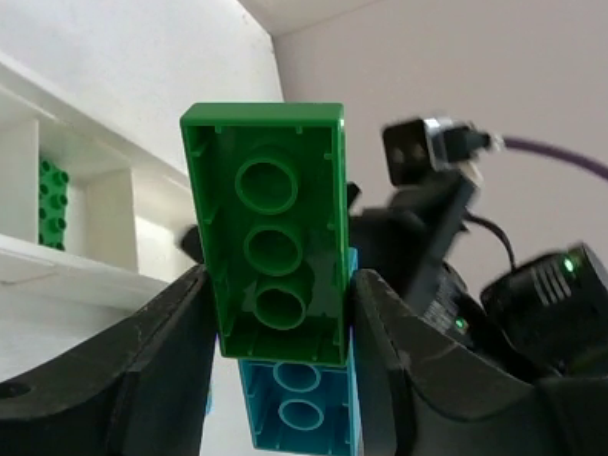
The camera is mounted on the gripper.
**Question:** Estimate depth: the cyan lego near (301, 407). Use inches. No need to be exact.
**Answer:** About 7 in from the camera.

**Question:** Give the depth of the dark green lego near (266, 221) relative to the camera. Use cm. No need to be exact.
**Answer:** The camera is 13 cm from the dark green lego near (266, 221).

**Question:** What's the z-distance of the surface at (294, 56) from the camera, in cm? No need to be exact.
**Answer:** 101 cm or so.

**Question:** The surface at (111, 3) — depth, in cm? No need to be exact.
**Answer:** Maybe 51 cm.

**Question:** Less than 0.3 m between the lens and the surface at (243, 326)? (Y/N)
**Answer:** Y.

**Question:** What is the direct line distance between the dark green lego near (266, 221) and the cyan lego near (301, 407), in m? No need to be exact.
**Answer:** They're about 0.07 m apart.

